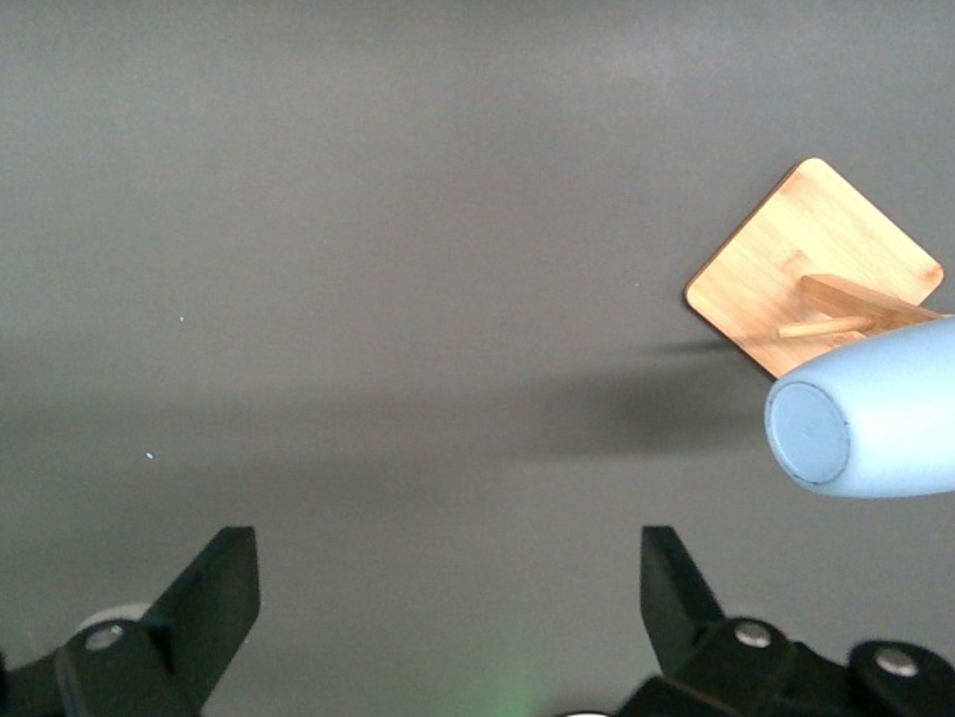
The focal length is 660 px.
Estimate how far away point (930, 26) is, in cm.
52.2
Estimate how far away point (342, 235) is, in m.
0.596
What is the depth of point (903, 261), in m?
0.549
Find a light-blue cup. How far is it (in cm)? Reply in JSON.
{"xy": [901, 413], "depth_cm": 25.8}
